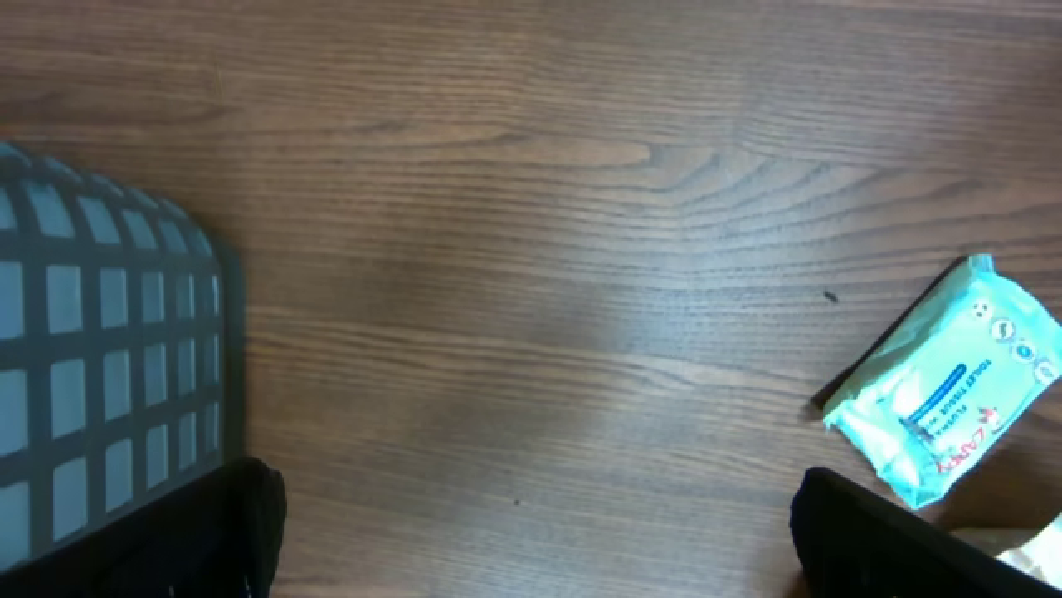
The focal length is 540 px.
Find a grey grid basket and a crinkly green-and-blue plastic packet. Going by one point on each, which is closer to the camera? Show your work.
Grey grid basket: at (116, 409), depth ≈ 21.5 cm
Crinkly green-and-blue plastic packet: at (938, 391), depth ≈ 27.8 cm
Comparison: 21.5 < 27.8
Closer: grey grid basket
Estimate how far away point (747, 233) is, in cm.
31.0
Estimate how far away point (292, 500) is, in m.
0.336
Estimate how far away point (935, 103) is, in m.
0.301
